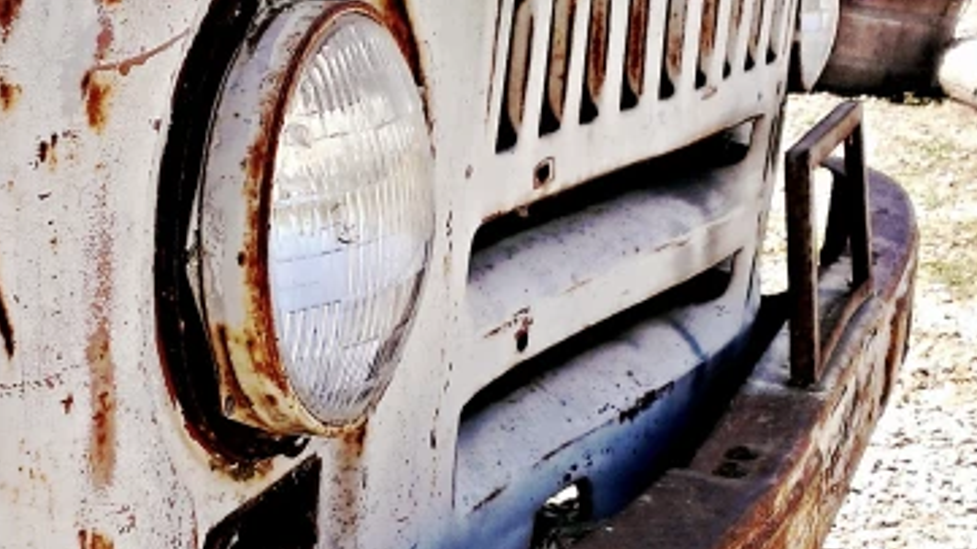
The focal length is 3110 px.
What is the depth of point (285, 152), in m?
1.311
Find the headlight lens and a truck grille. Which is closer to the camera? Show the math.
Headlight lens: pixel (312, 220), depth ≈ 133.1 cm
Truck grille: pixel (629, 150), depth ≈ 173.8 cm
Depths: 133.1 < 173.8
Answer: headlight lens
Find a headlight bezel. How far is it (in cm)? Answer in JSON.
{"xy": [250, 217], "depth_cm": 130.2}
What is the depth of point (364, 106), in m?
1.354
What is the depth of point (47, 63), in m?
1.232
